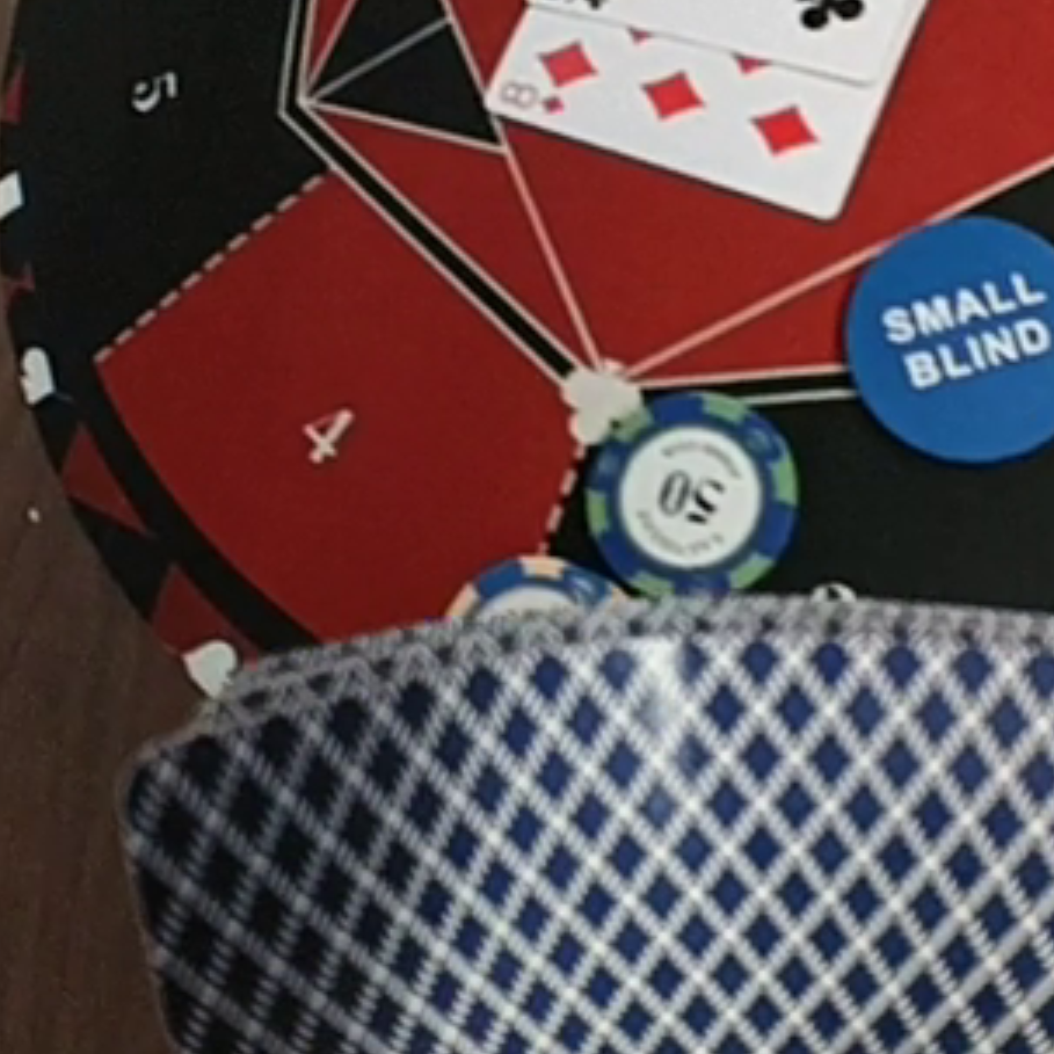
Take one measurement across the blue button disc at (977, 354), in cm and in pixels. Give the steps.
Physical size ≈ 4.7 cm
Edges: (918, 235), (1027, 453)
Apparent size = √((1027 - 918)² + (453 - 235)²) = 244 px
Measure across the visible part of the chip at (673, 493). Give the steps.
Physical size ≈ 4.2 cm
Edges: (579, 493), (798, 493)
Apparent size = 798 - 579 = 219 px
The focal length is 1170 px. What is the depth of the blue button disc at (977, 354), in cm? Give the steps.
Distance from the camera = focal length · physical size / apparent size = 1170 · 4.7 / 244 = 22.5 cm
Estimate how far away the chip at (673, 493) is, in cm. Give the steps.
Distance from the camera = focal length · physical size / apparent size = 1170 · 4.2 / 219 = 22.4 cm
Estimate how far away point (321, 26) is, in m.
0.274
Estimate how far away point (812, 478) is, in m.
0.222
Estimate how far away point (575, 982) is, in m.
0.060
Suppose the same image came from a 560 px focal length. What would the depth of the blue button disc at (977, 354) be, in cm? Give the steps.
Distance from the camera = focal length · physical size / apparent size = 560 · 4.7 / 244 = 10.8 cm
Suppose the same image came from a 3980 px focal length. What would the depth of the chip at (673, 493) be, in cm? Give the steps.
Distance from the camera = focal length · physical size / apparent size = 3980 · 4.2 / 219 = 76.3 cm
